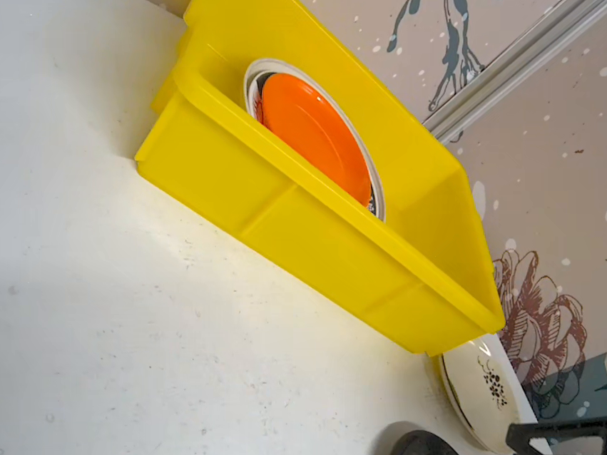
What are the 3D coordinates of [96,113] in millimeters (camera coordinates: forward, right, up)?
(377, -159, 79)

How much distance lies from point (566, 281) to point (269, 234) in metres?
0.517

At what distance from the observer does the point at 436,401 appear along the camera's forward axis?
1.633 feet

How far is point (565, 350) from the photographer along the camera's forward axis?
0.693 metres

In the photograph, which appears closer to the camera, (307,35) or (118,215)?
(118,215)

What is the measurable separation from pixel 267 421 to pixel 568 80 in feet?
2.217

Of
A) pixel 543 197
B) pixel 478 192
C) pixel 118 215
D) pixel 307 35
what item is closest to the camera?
pixel 118 215

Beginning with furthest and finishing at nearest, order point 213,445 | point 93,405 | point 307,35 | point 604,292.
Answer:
point 604,292 > point 307,35 > point 213,445 > point 93,405

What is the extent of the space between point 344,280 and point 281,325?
7.4cm

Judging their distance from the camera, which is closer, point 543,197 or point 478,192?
point 543,197

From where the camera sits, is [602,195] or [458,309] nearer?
[458,309]

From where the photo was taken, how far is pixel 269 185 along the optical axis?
1.188 feet

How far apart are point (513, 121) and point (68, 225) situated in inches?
27.86

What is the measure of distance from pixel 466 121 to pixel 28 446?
0.798 meters

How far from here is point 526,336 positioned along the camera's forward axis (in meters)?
0.734

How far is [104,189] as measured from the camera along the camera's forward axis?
342 millimetres

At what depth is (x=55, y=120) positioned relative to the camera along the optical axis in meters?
0.346

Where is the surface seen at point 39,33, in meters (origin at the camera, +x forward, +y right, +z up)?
(0.380, -0.202, 0.135)

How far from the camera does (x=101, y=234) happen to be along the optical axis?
320mm

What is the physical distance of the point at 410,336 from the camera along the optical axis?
1.591 ft

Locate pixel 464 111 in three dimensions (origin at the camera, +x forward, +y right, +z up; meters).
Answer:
(0.847, 0.269, 0.176)

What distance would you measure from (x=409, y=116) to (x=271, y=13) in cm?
18.9

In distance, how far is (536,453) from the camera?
0.331 meters
